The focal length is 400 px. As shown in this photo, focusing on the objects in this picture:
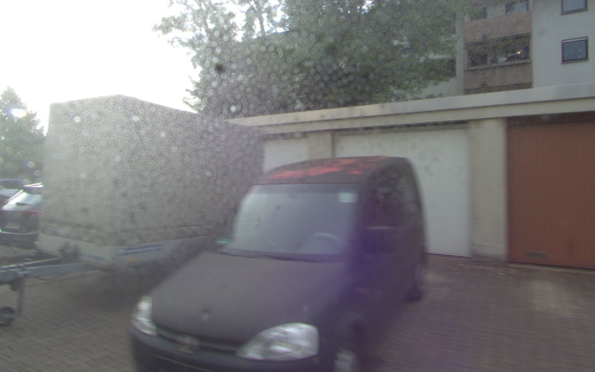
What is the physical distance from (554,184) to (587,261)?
115 centimetres

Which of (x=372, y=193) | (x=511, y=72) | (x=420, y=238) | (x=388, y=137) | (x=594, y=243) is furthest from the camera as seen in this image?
(x=511, y=72)

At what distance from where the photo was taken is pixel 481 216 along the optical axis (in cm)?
686

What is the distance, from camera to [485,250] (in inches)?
269

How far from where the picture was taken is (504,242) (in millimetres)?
6711

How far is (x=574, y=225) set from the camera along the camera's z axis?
639 cm

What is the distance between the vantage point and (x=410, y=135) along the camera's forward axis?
749 centimetres

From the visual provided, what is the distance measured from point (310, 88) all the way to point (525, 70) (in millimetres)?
13258

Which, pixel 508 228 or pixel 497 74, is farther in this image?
pixel 497 74

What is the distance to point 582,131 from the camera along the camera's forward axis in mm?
6345

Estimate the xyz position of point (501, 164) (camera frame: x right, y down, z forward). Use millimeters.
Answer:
(3244, -332, 6719)

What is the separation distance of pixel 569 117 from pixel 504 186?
1318 millimetres

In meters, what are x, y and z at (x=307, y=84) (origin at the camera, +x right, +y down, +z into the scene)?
(0.43, -4.52, 18.59)

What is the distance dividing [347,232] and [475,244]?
145 inches

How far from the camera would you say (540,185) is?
21.6 feet

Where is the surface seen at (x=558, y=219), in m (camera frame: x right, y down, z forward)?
(3.94, 0.48, 6.46)

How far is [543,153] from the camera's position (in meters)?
6.53

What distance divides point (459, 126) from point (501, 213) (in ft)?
4.99

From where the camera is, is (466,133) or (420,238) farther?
(466,133)

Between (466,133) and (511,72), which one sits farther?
(511,72)

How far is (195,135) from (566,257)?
5.80m

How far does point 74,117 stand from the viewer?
4859mm

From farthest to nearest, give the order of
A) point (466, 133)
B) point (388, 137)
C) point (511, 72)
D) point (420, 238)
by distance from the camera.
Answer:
point (511, 72), point (388, 137), point (466, 133), point (420, 238)
